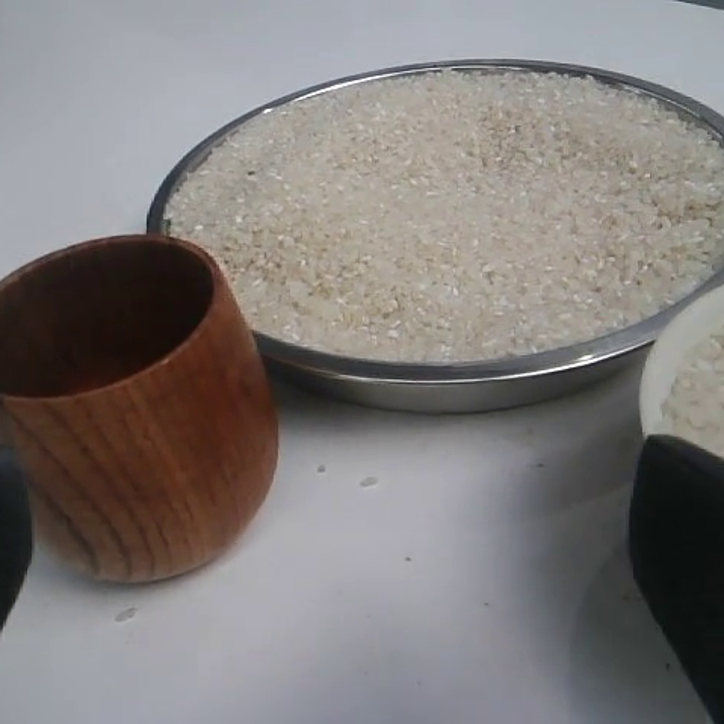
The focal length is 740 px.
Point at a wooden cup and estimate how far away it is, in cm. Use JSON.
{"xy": [109, 362], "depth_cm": 22.5}
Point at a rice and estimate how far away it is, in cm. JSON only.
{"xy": [442, 216], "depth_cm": 28.0}
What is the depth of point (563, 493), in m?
0.217
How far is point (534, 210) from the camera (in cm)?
28.2
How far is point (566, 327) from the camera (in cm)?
22.3
